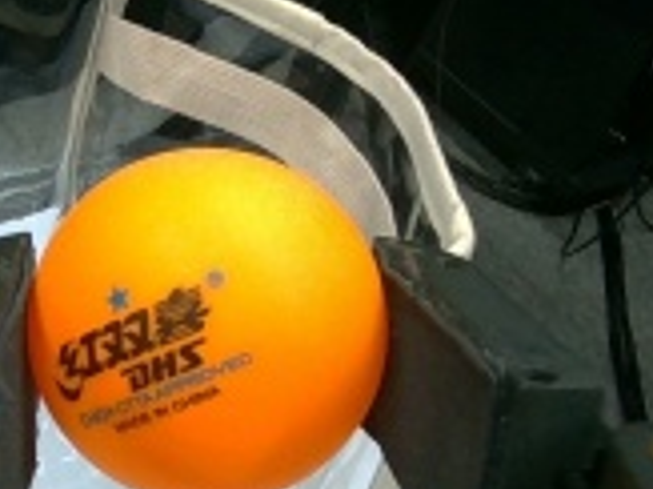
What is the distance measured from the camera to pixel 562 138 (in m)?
1.653

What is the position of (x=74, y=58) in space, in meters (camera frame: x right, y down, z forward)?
(-0.097, -0.072, 0.325)

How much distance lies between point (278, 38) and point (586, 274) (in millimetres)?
1385

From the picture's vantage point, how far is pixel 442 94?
1.730 meters

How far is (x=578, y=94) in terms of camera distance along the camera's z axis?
1.600 metres

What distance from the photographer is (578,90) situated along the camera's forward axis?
1594 millimetres

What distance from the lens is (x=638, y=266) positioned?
1.658 m

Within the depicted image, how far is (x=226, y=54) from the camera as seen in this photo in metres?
0.313

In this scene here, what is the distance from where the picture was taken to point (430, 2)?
5.040 ft

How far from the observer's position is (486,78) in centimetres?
166.3

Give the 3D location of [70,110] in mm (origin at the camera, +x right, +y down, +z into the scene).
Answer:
(-104, -55, 344)

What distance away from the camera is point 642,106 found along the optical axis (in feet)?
5.673

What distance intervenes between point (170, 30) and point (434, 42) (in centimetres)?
137.0

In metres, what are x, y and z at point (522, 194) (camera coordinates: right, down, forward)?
(0.337, -0.089, 1.677)

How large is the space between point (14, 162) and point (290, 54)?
173 millimetres

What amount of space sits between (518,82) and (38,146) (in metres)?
1.359
